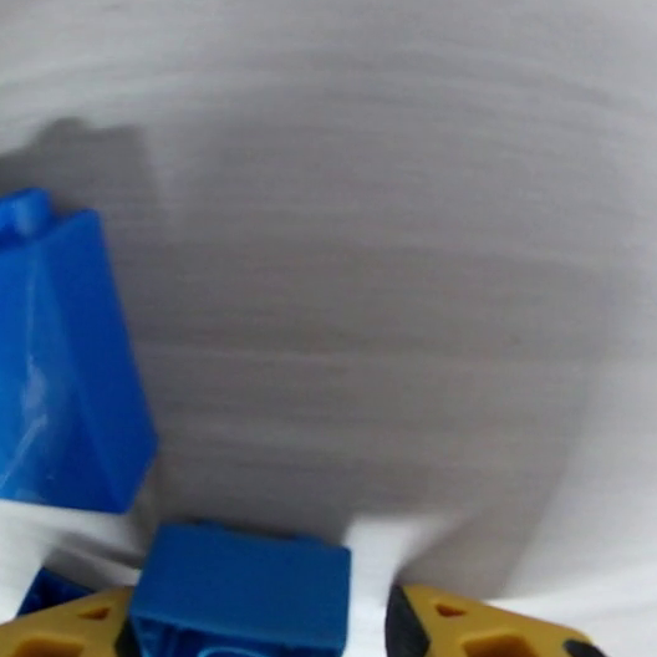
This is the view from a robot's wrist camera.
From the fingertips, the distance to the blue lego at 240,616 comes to 3 cm.
